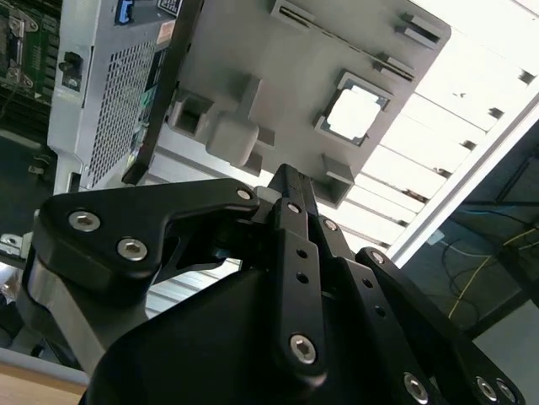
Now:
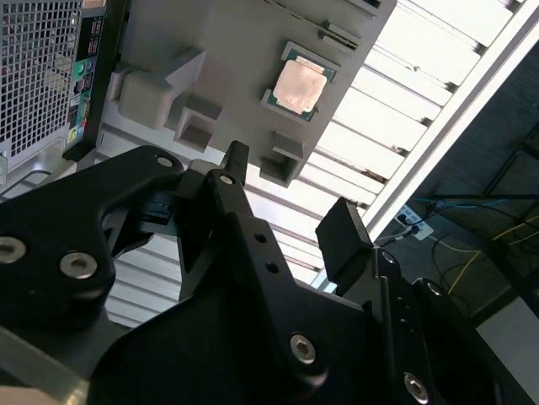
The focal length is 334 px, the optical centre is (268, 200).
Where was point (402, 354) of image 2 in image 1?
on the gripper
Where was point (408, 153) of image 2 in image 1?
[449, 174]
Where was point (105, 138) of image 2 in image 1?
[156, 160]
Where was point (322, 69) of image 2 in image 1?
[377, 98]
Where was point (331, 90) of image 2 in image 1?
[382, 117]
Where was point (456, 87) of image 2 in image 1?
[501, 113]
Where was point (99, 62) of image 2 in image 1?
[159, 89]
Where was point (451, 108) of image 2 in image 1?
[495, 133]
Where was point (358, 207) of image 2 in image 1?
[397, 224]
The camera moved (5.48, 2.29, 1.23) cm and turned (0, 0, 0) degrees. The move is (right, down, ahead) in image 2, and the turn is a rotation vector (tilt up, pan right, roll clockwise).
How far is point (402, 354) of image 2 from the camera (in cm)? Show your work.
Match in image 1: it moves with the camera, so can't triangulate
Depth ≈ 7.3 cm
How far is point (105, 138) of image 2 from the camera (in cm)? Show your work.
Match in image 1: (156, 160)
Lens distortion: small
Corrected for the turn = (156, 160) rotated by (0, 0, 0) degrees = (156, 160)
Disparity in x = 156 − 105 = 51 px
Pixels from centre = 156 − 268 = -112 px
Depth = (focal length × move right − pixels from centre × move ahead) ÷ disparity = (334 × 5.48 − (-112) × 1.23) ÷ 51 = (1830.32 − (-137.76)) ÷ 51 = 1968.08 ÷ 51 = 38.6 cm
